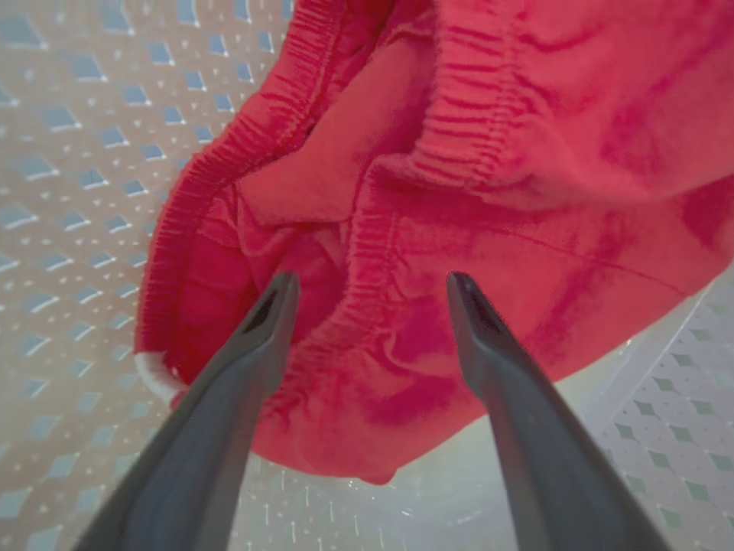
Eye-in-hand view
How far into the scene is pixel (x=47, y=376), counting from the camera, in inches? -> Approximately 3.4 inches.
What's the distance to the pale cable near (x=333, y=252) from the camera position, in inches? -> There isn't a pale cable in this view.
How do pixel (x=534, y=467) and pixel (x=254, y=73) compare, which is closer to the camera? -> Pixel (x=534, y=467), it seems.
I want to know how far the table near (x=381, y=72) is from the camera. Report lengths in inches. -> I can't spot any table.
Can you see the basket? (Y/N) -> Y.
